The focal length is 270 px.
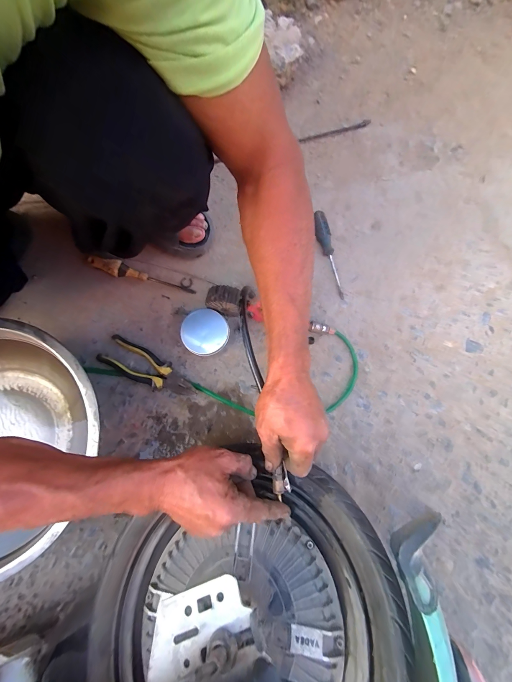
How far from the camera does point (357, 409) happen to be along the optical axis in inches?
19.87

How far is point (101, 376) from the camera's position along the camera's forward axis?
503 millimetres

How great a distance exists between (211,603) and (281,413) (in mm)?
183

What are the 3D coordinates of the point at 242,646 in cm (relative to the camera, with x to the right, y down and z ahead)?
(-1.2, 26.6, 23.1)

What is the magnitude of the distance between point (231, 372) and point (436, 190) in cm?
62.1

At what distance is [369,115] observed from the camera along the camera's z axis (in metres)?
0.636

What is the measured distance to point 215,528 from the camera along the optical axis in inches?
10.68

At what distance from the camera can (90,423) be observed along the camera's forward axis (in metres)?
0.389

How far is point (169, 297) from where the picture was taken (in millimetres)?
535

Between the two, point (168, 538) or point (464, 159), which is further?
point (464, 159)

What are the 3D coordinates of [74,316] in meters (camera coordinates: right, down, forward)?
(-0.359, -0.048, 0.525)

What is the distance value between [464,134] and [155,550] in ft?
3.352

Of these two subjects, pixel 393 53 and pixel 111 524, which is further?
pixel 393 53

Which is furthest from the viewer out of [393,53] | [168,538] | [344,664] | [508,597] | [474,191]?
[393,53]

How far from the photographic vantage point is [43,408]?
1.518 feet

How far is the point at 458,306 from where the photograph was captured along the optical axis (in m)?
0.554

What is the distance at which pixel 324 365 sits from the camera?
52.1cm

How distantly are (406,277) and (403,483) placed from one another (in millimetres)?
405

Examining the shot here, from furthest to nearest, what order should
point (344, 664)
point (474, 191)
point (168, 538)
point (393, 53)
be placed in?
1. point (393, 53)
2. point (474, 191)
3. point (168, 538)
4. point (344, 664)

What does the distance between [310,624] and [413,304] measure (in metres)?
0.534

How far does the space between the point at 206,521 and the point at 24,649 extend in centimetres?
28.0

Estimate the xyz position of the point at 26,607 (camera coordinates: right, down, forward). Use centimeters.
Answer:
(-36.6, 42.6, 42.5)
